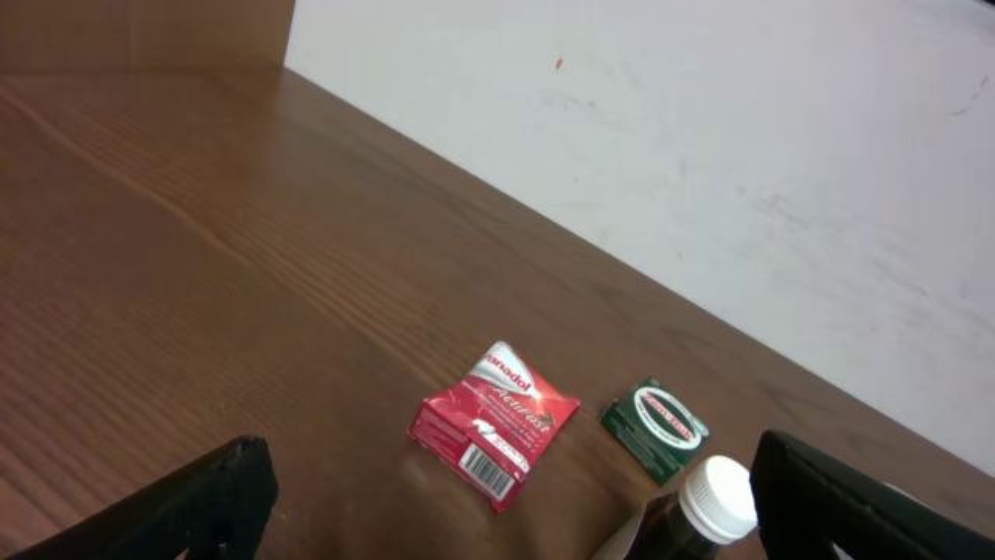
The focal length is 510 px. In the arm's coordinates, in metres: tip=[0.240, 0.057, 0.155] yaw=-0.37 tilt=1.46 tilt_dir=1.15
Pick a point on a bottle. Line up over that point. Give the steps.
Bottle: at (689, 521)
Going straight down, the gripper lands: below the picture
Offset right in the picture ≈ 0.120 m
Offset up in the picture ≈ 0.058 m
Picture right, in the arm's axes = (cos(yaw), sin(yaw)) = (cos(-0.37), sin(-0.37)) = (0.932, -0.362)
Picture up, in the arm's axes = (-sin(yaw), cos(yaw)) = (0.362, 0.932)
Move = offset right × picture right + offset up × picture up = 0.120 × (0.932, -0.362) + 0.058 × (0.362, 0.932) = (0.133, 0.011) m
Target = tip + move = (0.240, 0.057) + (0.133, 0.011) = (0.373, 0.068) m
Distance to move = √(0.133² + 0.011²) = 0.133 m
Lined up before the move (within 0.02 m)? 0.133 ≥ 0.02, so no
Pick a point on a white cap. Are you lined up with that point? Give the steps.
White cap: at (717, 495)
Going straight down, the gripper lands: below the picture
Offset right in the picture ≈ 0.122 m
Offset up in the picture ≈ 0.060 m
Picture right, in the arm's axes = (cos(yaw), sin(yaw)) = (cos(-0.37), sin(-0.37)) = (0.932, -0.362)
Picture up, in the arm's axes = (-sin(yaw), cos(yaw)) = (0.362, 0.932)
Move = offset right × picture right + offset up × picture up = 0.122 × (0.932, -0.362) + 0.060 × (0.362, 0.932) = (0.135, 0.012) m
Target = tip + move = (0.240, 0.057) + (0.135, 0.012) = (0.375, 0.069) m
Distance to move = √(0.135² + 0.012²) = 0.136 m
Lined up (within 0.02 m)? 0.136 ≥ 0.02, so no
